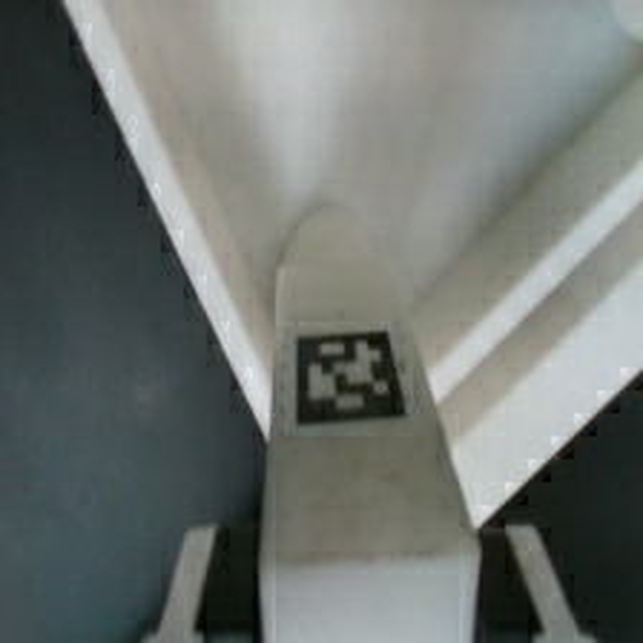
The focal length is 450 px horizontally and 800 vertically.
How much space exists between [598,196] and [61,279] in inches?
6.27

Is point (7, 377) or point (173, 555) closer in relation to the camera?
point (7, 377)

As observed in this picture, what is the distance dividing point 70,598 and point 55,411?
0.148 feet

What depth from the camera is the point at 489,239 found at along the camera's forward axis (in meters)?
0.142

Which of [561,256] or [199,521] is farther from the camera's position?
[199,521]

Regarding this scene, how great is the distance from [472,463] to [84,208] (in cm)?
12.4

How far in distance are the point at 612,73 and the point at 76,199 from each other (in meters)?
0.161

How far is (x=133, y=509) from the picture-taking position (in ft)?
0.529

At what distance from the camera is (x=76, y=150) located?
0.430ft

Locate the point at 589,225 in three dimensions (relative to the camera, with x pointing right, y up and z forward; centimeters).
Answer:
(7.5, 1.5, 12.9)

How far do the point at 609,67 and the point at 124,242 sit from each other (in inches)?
5.87

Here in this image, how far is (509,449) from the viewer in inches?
5.40

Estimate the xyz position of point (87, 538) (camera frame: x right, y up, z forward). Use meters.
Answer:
(-0.085, -0.045, 0.162)

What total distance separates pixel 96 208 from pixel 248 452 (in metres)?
0.066

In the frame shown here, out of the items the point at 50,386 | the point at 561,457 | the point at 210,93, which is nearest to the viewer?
the point at 210,93

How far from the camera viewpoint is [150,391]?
0.496 feet

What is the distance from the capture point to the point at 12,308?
14.0 centimetres

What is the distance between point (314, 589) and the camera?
63 mm

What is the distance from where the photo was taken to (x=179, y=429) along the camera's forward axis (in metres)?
0.156

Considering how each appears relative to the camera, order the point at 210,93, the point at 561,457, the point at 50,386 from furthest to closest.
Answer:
the point at 561,457
the point at 50,386
the point at 210,93

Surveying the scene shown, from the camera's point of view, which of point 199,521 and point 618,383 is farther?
point 199,521

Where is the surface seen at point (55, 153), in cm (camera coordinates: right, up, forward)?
(-7.8, 2.6, 13.1)

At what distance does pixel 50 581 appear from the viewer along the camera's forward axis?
16.5 centimetres
